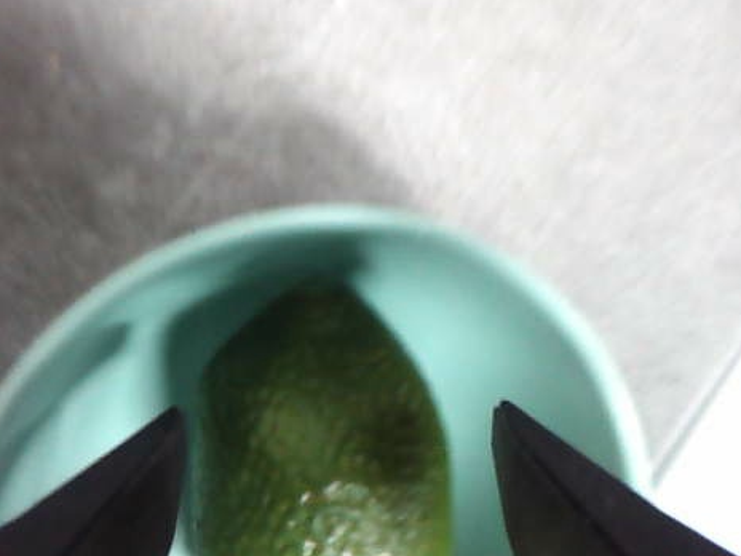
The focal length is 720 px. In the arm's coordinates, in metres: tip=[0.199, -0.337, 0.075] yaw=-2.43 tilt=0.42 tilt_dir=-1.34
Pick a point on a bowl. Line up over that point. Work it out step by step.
Bowl: at (523, 349)
Where the gripper would land: (348, 425)
Offset right in the picture ≈ 0.048 m
Offset up in the picture ≈ 0.008 m
Picture right, in the arm's axes = (cos(yaw), sin(yaw)) = (cos(-2.43), sin(-2.43)) = (-0.757, -0.653)
Picture up, in the arm's axes = (-sin(yaw), cos(yaw)) = (0.653, -0.757)
Move = offset right × picture right + offset up × picture up = 0.048 × (-0.757, -0.653) + 0.008 × (0.653, -0.757) = (-0.031, -0.037) m
Target = tip + move = (0.199, -0.337) + (-0.031, -0.037) = (0.168, -0.374) m
Distance to move = √((-0.031)² + (-0.037)²) = 0.048 m
Lined up to begin with (within 0.02 m)? 0.048 ≥ 0.02, so no
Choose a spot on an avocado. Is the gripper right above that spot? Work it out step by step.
Avocado: at (320, 481)
Where the gripper would land: (348, 425)
Offset right in the picture ≈ -0.005 m
Offset up in the picture ≈ -0.007 m
Picture right, in the arm's axes = (cos(yaw), sin(yaw)) = (cos(-2.43), sin(-2.43)) = (-0.757, -0.653)
Picture up, in the arm's axes = (-sin(yaw), cos(yaw)) = (0.653, -0.757)
Move = offset right × picture right + offset up × picture up = -0.005 × (-0.757, -0.653) + (-0.007) × (0.653, -0.757) = (-0.001, 0.009) m
Target = tip + move = (0.199, -0.337) + (-0.001, 0.009) = (0.198, -0.328) m
Distance to move = √((-0.001)² + 0.009²) = 0.009 m
Lined up (within 0.02 m)? 0.009 < 0.02, so yes
